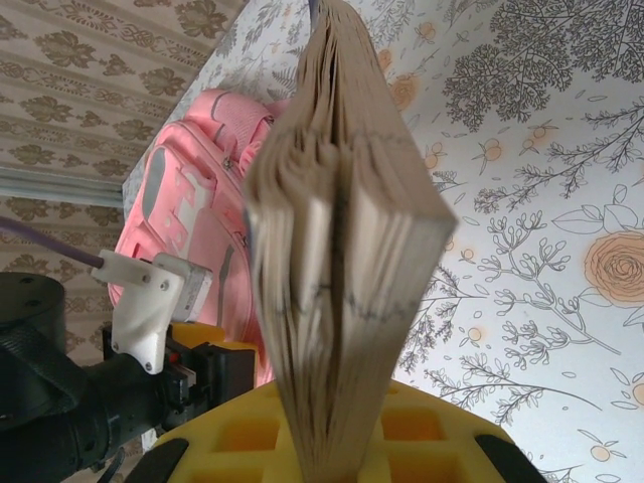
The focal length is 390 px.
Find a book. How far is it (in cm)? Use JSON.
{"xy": [352, 225], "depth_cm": 5.2}
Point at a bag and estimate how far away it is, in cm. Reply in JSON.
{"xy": [186, 215], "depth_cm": 45.6}
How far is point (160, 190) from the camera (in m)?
0.515
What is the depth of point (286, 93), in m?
0.435
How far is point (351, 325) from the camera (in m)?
0.053
